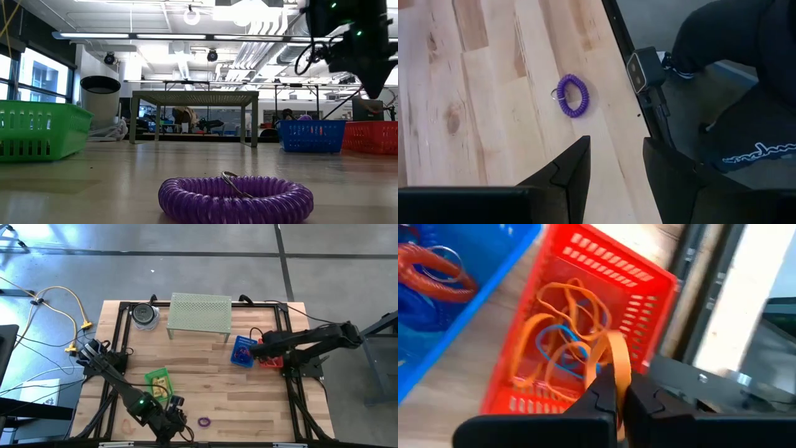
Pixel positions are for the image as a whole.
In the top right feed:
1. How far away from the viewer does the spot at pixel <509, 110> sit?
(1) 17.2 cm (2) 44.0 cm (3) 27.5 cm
3
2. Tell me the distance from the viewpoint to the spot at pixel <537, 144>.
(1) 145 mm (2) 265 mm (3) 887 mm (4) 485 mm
2
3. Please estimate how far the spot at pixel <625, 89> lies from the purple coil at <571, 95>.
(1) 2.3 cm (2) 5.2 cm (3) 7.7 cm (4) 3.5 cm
3
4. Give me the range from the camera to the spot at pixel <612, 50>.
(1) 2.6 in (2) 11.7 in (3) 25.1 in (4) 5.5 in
2
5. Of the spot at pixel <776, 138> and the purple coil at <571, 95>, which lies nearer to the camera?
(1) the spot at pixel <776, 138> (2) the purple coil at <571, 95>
2
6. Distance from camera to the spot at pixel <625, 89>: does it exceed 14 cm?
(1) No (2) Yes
2
